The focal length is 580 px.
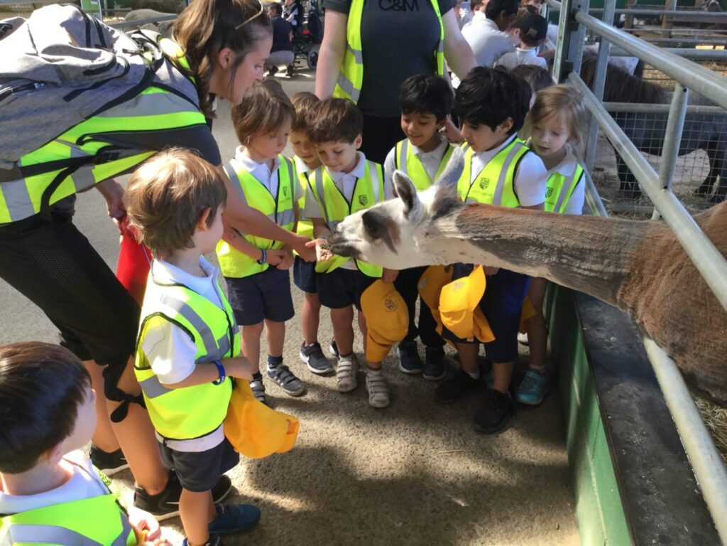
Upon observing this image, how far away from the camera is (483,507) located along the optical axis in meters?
2.48

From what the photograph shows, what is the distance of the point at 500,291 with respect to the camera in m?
2.80

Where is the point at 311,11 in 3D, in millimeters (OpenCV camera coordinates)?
(-1370, -6848, 15273)

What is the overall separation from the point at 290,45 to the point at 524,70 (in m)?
9.24

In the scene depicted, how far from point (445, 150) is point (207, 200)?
157cm

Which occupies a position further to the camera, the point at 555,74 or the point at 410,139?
the point at 555,74

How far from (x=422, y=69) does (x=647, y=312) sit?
200 cm

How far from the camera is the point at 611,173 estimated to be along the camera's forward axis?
6.31 meters

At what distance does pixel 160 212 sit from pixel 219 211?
0.62 feet

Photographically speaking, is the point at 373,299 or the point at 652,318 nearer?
the point at 652,318

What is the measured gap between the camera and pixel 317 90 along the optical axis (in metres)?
3.34

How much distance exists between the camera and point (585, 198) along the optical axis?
349 centimetres

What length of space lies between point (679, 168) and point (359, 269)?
4.83 metres

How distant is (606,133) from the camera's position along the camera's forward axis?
2572 mm

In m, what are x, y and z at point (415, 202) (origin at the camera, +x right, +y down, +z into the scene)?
(0.23, -0.31, 2.54)

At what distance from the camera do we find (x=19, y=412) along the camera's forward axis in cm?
120

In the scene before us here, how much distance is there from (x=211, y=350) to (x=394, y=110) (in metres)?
2.00

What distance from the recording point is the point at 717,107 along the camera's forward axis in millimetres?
4719

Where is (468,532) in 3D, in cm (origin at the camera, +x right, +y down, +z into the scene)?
(43, 105, 237)

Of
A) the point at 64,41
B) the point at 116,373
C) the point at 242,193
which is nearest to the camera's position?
the point at 64,41

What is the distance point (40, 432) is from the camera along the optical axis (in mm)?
1226

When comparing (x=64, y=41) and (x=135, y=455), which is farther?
(x=135, y=455)

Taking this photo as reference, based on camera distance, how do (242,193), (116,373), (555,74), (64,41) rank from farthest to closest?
(555,74) > (242,193) > (116,373) > (64,41)
